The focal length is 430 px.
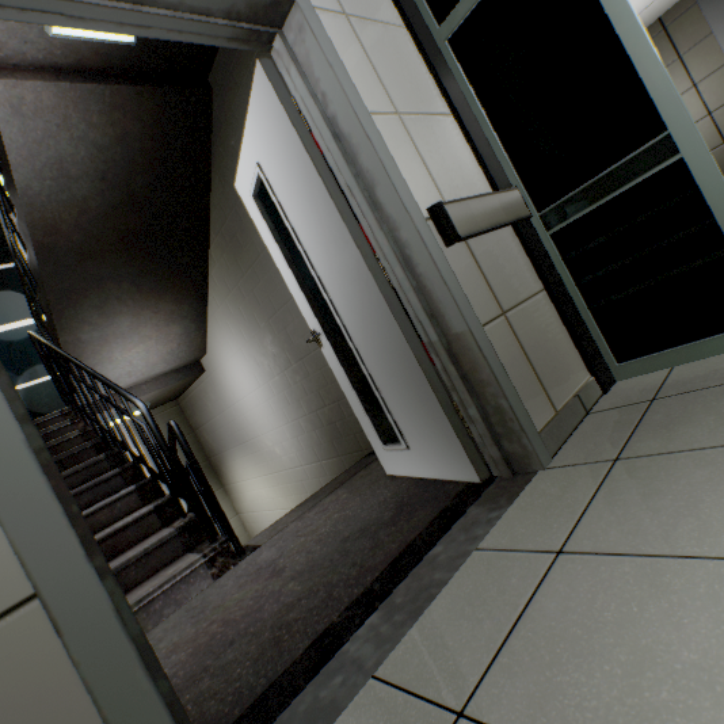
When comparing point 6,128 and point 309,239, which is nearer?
point 309,239

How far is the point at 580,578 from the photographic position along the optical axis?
1.04m

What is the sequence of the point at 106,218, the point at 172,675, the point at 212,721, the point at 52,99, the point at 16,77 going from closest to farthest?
the point at 212,721
the point at 172,675
the point at 16,77
the point at 52,99
the point at 106,218

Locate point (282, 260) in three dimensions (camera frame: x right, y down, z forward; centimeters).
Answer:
(-48, -62, 265)

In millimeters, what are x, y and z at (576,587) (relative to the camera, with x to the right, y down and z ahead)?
(507, 531, 1019)

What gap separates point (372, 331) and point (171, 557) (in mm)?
1894

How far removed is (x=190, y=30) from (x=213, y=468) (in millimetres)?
6410

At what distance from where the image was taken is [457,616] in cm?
114

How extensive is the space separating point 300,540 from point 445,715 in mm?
1638

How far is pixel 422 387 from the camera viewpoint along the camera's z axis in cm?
193

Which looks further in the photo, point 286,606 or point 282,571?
point 282,571

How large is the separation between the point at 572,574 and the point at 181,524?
239 centimetres

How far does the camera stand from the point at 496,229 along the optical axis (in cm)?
204

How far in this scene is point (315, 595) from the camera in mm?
1667

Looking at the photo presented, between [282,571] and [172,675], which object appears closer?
[172,675]

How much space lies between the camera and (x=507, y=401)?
170 cm

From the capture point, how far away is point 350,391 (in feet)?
8.71

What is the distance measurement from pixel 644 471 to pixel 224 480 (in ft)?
21.4

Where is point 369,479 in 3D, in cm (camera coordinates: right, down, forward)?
(5, 78, 290)

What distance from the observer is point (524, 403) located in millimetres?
1799

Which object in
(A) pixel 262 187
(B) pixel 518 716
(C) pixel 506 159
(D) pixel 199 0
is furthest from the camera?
(A) pixel 262 187

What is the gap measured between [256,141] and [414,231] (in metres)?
1.09

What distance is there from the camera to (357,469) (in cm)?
335
